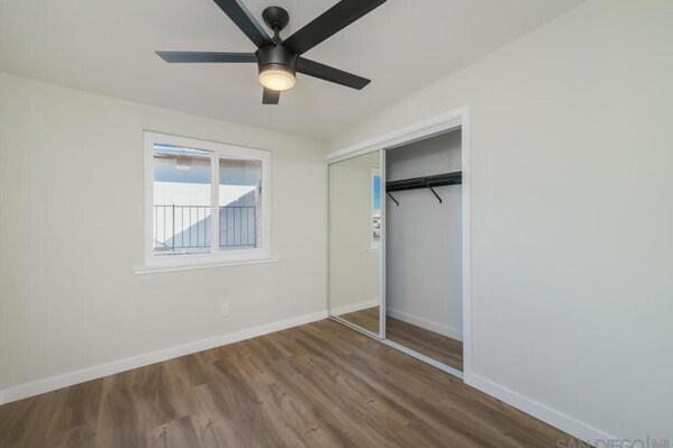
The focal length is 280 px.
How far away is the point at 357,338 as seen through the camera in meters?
3.11

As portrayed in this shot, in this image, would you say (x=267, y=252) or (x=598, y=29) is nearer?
(x=598, y=29)

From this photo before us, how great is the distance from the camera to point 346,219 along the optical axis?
11.8 ft

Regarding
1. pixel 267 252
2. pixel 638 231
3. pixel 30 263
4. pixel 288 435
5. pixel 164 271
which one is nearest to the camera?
pixel 638 231

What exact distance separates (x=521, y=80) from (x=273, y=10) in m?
1.64

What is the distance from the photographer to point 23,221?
2039mm

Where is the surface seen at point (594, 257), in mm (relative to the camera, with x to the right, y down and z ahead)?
(1447, 188, 1586)

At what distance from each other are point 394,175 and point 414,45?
6.45 ft

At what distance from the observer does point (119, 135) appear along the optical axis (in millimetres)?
2416

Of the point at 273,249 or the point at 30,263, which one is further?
the point at 273,249

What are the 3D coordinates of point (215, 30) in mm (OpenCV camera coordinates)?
(-723, -1149, 1608)

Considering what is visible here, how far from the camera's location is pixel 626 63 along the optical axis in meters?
1.46

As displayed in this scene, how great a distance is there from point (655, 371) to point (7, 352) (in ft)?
13.2

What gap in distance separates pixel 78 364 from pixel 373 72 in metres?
3.34

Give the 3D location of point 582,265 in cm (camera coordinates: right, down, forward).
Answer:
(142, 24, 163)

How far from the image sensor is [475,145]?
6.97 feet

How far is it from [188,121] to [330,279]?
2.51 meters

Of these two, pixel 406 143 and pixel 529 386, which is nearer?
pixel 529 386

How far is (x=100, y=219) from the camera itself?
7.64 ft

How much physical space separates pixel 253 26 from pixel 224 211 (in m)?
2.20

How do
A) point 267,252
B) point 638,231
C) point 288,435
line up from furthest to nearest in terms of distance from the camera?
point 267,252
point 288,435
point 638,231

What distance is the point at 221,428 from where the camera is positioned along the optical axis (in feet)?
5.80

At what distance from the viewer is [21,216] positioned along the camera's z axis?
2034 mm
